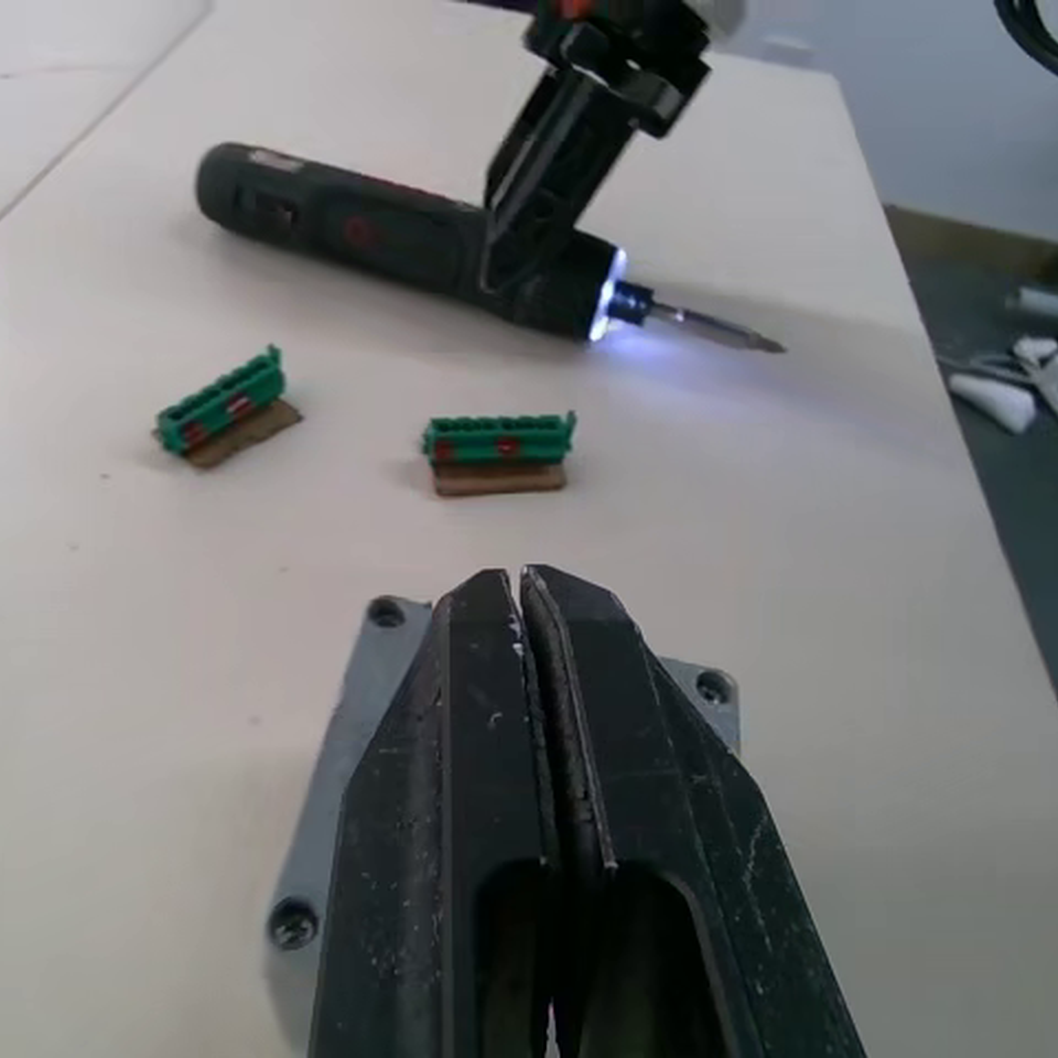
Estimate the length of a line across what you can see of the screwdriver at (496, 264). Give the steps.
Physical span ≈ 21.8 cm
Edge pixels: (196, 185), (758, 333)
Span in pixels = √((758 - 196)² + (333 - 185)²) = 581 px
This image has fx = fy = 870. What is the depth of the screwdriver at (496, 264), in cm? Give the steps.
Distance from the camera = focal length · physical span / span in pixels = 870 · 21.8 / 581 = 32.6 cm
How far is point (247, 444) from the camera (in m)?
0.260
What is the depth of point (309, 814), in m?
0.135
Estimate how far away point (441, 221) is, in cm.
30.0
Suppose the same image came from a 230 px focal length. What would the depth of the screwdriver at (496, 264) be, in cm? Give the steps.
Distance from the camera = focal length · physical span / span in pixels = 230 · 21.8 / 581 = 8.6 cm
